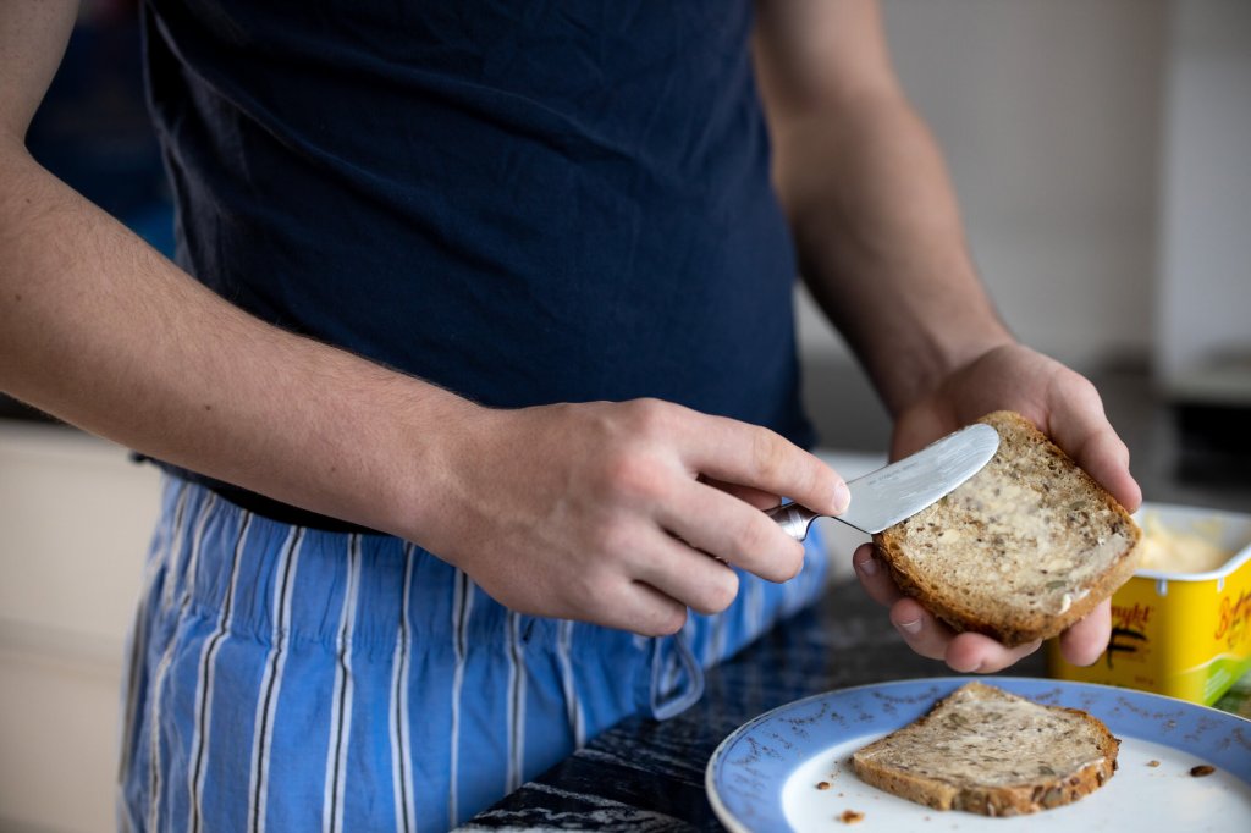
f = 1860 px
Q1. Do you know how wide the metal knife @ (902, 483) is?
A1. Approximately 2.3 cm

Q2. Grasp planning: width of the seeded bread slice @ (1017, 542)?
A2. Approximately 10.7 cm

